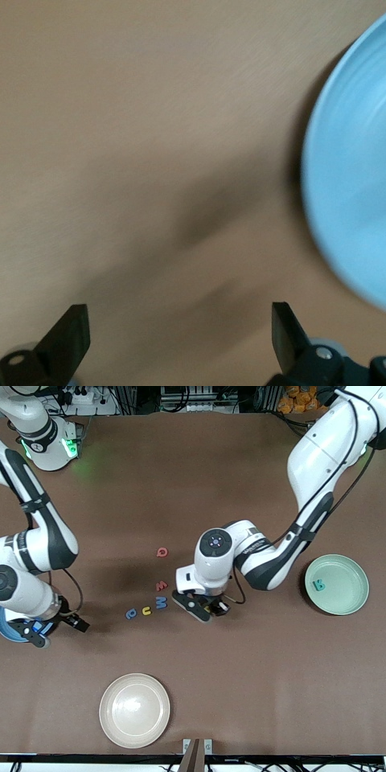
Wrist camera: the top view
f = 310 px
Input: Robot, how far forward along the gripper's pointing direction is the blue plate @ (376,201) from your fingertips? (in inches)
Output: 1.6
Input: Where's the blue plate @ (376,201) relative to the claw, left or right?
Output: right
